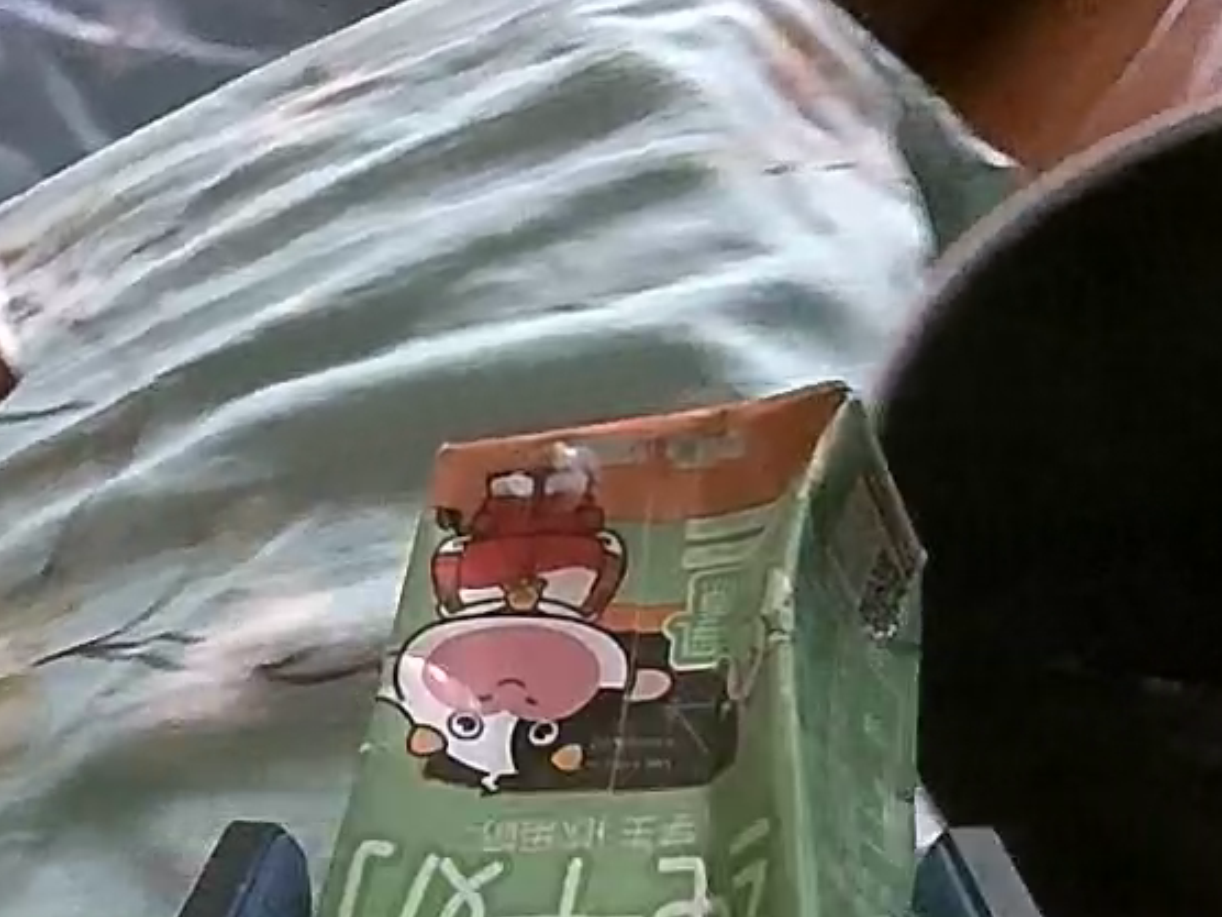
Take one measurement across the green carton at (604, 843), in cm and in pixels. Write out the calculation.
Physical size ≈ 5.0 cm
Edge pixels: (339, 840), (911, 848)
Apparent size = √((911 - 339)² + (848 - 840)²) = 572 px
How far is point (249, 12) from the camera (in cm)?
65.0
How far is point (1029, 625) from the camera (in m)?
0.245
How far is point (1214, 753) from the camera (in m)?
0.266
